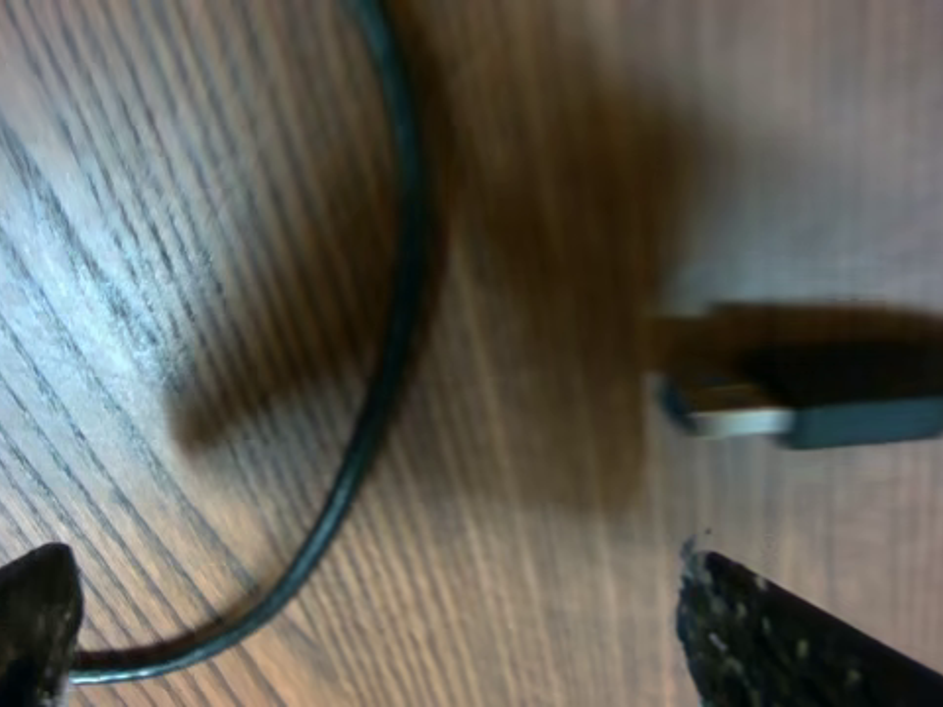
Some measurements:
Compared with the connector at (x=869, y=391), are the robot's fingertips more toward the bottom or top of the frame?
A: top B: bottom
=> B: bottom
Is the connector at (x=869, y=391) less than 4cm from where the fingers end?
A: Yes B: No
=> B: No
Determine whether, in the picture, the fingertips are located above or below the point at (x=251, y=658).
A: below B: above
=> B: above
